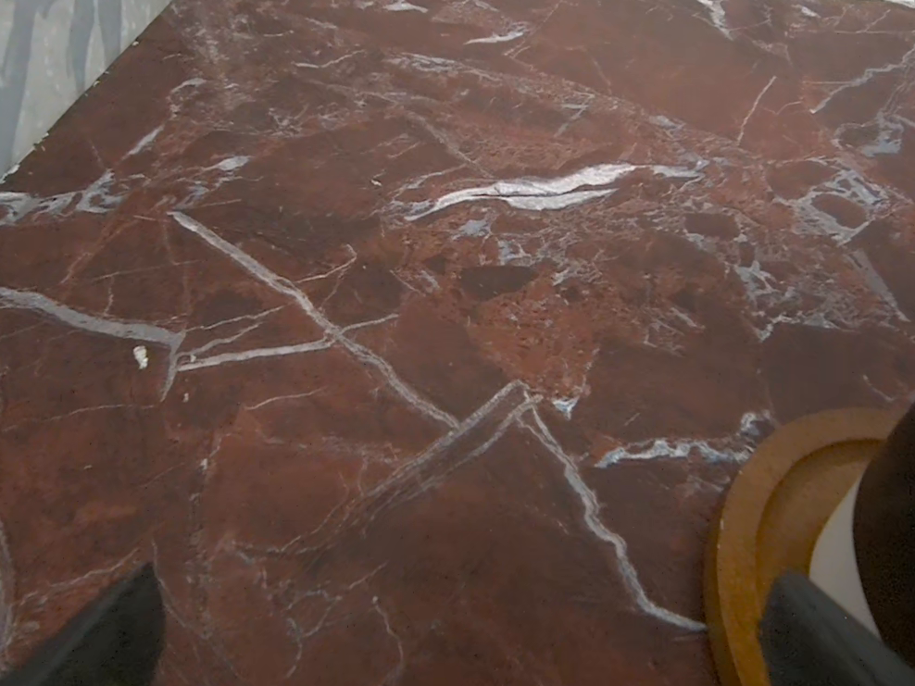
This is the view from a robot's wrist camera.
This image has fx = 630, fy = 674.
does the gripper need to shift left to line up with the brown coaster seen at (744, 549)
no
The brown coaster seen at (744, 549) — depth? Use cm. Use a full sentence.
The brown coaster seen at (744, 549) lies at roughly 15.7 centimetres from the camera.
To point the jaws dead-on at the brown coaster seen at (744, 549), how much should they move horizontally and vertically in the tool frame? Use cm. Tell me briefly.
Go 7.2 centimetres right and 4.4 centimetres down.
